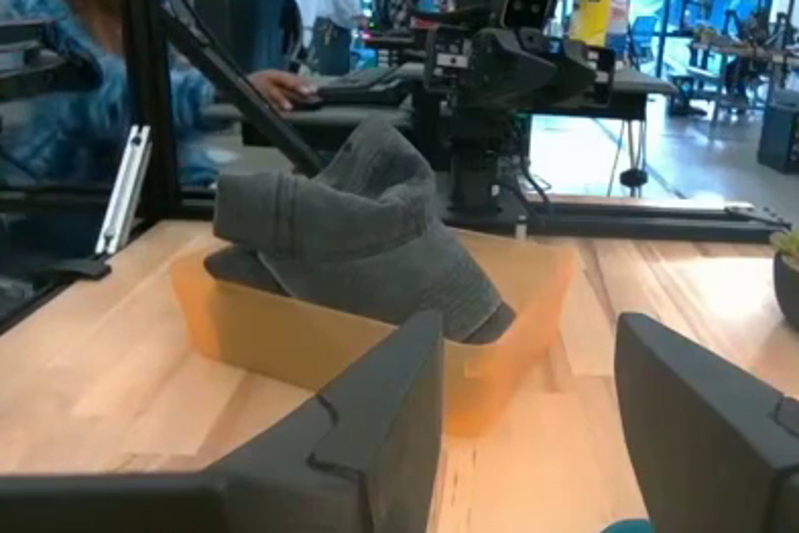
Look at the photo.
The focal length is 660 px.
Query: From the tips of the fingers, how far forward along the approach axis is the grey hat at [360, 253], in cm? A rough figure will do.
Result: 29 centimeters
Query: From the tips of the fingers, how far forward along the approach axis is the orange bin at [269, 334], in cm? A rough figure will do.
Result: 29 centimeters
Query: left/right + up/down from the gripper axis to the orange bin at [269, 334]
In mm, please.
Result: 150 millimeters to the left, 168 millimeters down
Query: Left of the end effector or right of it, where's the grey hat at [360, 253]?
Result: left
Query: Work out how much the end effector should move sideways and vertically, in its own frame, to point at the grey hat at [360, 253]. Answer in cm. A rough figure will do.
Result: 8 centimeters to the left, 11 centimeters down
